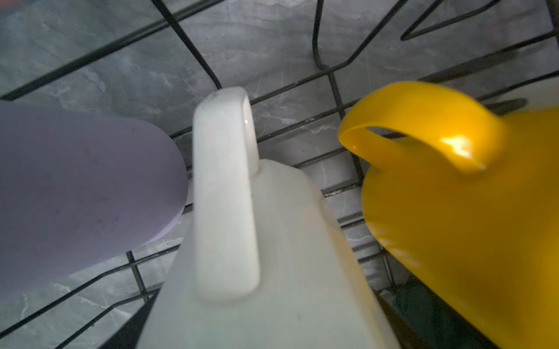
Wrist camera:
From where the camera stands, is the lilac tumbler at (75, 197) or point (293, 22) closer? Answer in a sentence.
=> Comparing how far the lilac tumbler at (75, 197) and point (293, 22) are from the camera, the nearer is the lilac tumbler at (75, 197).
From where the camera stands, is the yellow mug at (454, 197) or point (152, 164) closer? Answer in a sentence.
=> Comparing how far the yellow mug at (454, 197) and point (152, 164) are from the camera, the nearer is the yellow mug at (454, 197).
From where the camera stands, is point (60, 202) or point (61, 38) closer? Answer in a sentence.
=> Comparing how far point (60, 202) and point (61, 38) are from the camera, the nearer is point (60, 202).
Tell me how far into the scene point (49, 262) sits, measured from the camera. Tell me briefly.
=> Measured from the camera, point (49, 262) is 6.8 centimeters away.
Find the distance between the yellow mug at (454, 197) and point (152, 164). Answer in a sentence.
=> The segment joining the yellow mug at (454, 197) and point (152, 164) has a length of 13.8 centimeters.
